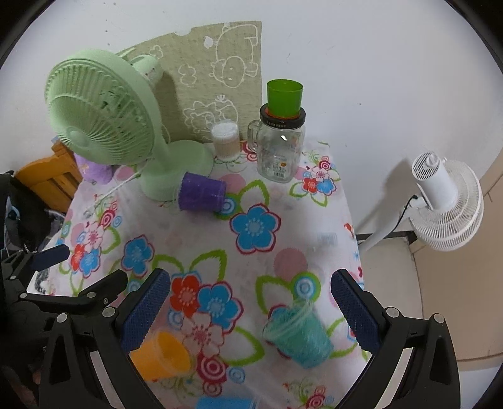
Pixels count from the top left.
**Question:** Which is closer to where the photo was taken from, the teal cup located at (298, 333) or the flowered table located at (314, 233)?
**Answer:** Going with the teal cup.

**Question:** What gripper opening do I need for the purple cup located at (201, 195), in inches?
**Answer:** I'd estimate 3.0 in.

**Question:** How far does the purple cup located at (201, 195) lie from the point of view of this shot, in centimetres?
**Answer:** 30.5 cm from the camera.

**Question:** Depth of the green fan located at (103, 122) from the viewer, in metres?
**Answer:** The depth is 0.154 m.

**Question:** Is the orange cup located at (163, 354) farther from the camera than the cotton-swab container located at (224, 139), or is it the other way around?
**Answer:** The cotton-swab container, I'd say.

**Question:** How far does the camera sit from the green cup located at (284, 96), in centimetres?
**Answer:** Around 22.8 cm.

